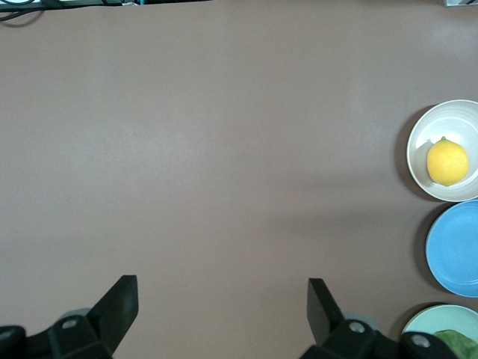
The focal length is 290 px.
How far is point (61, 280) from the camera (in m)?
0.600
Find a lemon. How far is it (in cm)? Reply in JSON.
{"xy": [447, 158], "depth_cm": 52.5}
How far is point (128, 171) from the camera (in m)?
0.585
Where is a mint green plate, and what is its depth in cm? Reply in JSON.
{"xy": [445, 317], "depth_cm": 59.3}
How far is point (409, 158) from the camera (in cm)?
56.9
